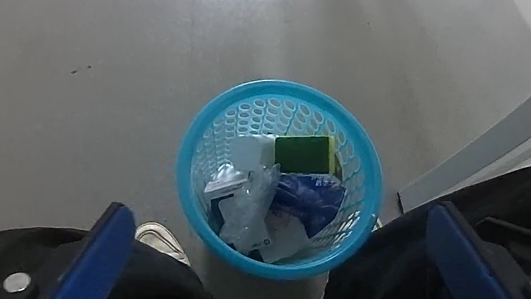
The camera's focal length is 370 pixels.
Is the blue basket located at (267, 106) under 4.3 in wide?
A. Yes B. No
Answer: B.
On the screen, to get to the blue packet located at (313, 198), which vertical direction does the blue basket located at (267, 106) need to take?
A. up B. down
Answer: B.
